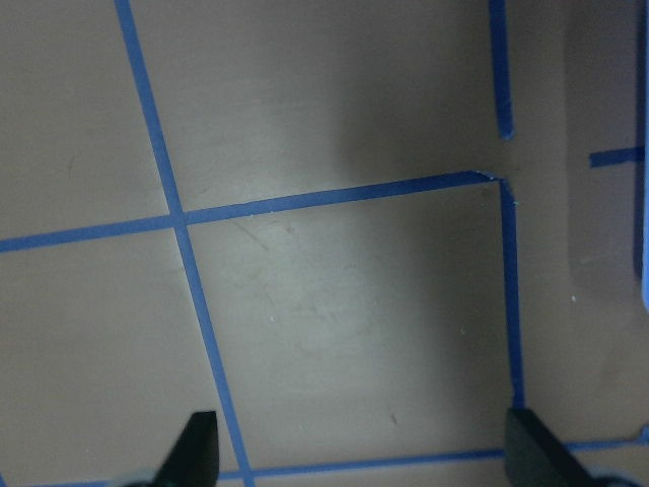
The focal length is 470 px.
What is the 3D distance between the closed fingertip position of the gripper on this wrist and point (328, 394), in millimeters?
202

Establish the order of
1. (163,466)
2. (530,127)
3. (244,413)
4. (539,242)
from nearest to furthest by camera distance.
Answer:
(163,466) → (530,127) → (539,242) → (244,413)

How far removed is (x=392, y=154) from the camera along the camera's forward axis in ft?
0.991

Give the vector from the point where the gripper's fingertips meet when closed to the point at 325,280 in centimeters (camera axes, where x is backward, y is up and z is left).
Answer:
(-16.6, 3.2, 1.5)

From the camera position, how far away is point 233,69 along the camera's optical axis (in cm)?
28.8

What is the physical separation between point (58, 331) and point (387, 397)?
254 millimetres

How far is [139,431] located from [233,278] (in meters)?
0.159

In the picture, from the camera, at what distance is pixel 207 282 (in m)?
0.332

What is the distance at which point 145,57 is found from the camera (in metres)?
0.291

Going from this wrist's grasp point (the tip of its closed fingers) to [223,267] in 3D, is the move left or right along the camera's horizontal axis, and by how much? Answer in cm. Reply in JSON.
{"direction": "left", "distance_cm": 8.5}

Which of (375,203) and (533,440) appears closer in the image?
(533,440)

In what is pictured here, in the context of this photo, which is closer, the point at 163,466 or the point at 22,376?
the point at 163,466

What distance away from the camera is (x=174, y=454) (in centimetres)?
11.8

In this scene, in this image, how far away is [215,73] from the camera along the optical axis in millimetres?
289

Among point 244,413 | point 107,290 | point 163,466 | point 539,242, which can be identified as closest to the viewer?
point 163,466

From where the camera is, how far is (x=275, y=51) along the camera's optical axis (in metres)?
0.284

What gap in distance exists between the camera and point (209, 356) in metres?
0.350

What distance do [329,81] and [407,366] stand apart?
0.208 metres

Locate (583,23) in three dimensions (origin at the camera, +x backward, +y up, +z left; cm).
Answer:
(-27.6, 12.9, -15.0)

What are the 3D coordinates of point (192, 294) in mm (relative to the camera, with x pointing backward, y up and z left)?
(-336, -37, 98)

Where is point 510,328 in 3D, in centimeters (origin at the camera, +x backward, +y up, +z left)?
(-33.7, -6.1, -13.1)

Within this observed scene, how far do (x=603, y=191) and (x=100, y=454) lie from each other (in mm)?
431

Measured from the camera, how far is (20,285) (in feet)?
1.135

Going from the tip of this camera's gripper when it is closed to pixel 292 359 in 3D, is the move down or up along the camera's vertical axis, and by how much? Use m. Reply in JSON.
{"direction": "down", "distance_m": 0.028}

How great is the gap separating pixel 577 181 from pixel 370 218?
134 millimetres

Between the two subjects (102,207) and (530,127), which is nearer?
(530,127)

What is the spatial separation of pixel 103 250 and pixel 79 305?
5.1 cm
